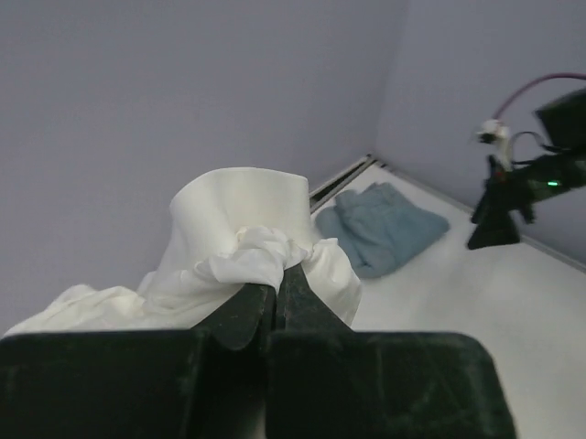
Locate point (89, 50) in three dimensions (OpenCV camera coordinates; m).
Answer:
(-0.210, -0.177, 0.360)

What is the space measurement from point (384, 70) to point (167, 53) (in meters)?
0.560

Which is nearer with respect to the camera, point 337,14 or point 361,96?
point 337,14

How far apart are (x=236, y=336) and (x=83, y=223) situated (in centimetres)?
46.5

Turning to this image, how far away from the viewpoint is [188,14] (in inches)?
16.49

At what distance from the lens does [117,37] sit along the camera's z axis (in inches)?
14.72

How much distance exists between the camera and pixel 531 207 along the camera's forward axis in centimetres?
50.9

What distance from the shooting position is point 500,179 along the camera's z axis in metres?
0.500

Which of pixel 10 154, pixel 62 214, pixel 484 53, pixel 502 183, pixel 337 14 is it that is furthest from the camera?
pixel 484 53

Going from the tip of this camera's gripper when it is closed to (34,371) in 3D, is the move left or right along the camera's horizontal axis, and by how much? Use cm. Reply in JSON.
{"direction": "left", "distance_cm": 1.7}

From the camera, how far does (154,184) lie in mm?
512

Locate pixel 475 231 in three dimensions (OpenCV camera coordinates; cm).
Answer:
(27.5, 1.1, 54.3)

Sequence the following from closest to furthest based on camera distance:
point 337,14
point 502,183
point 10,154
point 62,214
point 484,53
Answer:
point 10,154 < point 62,214 < point 502,183 < point 337,14 < point 484,53

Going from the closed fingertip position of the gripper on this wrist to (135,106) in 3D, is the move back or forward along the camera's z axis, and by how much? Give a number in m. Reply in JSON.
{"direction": "forward", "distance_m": 0.280}

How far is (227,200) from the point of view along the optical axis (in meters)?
0.171

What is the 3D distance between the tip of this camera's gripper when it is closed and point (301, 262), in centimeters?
1.2

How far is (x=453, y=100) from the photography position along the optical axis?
802 millimetres

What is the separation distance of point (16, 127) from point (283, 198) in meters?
0.326

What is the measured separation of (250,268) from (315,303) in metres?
0.039

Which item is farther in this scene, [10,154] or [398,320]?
[398,320]

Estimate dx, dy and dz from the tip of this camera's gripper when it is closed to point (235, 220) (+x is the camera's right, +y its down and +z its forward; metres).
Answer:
(-0.022, -0.018, 0.020)

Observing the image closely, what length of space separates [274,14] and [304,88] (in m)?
0.159

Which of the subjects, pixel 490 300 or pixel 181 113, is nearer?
pixel 181 113

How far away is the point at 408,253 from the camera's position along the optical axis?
2.437 ft

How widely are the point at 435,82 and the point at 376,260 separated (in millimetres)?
433

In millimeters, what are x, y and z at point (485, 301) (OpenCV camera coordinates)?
(376, 152, 703)

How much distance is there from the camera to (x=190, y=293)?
0.460 ft
